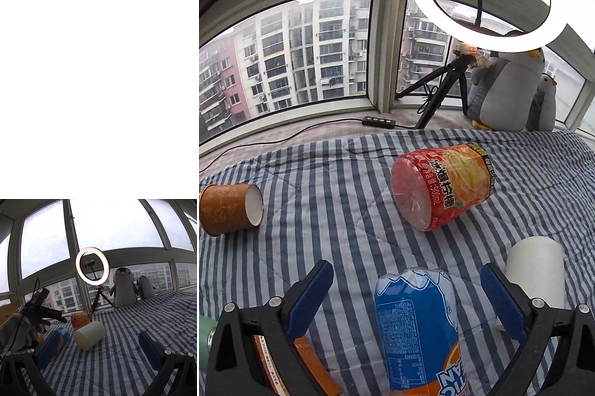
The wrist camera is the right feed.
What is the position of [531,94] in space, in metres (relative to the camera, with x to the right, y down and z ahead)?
(0.318, -0.256, 0.316)

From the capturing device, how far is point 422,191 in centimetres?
15.3

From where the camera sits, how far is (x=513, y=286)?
0.071m

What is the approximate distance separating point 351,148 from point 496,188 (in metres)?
0.233

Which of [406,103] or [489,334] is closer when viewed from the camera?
[489,334]

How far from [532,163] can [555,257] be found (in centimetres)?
26.3

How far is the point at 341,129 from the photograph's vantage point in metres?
0.346

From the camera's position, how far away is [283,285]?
0.156m

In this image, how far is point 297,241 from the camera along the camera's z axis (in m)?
0.188

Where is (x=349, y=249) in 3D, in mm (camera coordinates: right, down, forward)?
(-51, 54, 190)

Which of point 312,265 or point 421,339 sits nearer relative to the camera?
point 421,339

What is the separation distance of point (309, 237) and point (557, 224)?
1.212ft

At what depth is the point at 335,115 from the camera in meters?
0.379

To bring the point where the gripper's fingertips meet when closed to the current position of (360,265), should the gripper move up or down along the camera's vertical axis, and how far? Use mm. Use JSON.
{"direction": "down", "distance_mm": 27}

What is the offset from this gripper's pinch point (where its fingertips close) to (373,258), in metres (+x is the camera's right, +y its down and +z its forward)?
(-0.031, 0.022, 0.057)

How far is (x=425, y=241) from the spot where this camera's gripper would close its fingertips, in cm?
7.8

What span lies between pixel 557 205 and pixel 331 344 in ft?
1.307

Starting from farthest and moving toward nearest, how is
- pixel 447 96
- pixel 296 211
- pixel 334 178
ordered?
pixel 447 96
pixel 334 178
pixel 296 211

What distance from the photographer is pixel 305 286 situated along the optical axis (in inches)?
2.92

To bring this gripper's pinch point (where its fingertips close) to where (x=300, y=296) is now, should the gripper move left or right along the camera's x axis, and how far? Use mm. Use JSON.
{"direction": "left", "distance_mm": 50}

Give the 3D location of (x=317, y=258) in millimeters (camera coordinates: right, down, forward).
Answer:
(-86, 64, 180)

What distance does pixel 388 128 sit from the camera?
0.358 metres

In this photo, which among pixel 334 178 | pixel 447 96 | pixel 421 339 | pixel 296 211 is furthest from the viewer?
pixel 447 96

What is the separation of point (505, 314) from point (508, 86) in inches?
17.16

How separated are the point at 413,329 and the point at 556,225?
0.942 ft

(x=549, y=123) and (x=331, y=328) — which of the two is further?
(x=549, y=123)

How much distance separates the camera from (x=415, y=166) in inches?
6.17
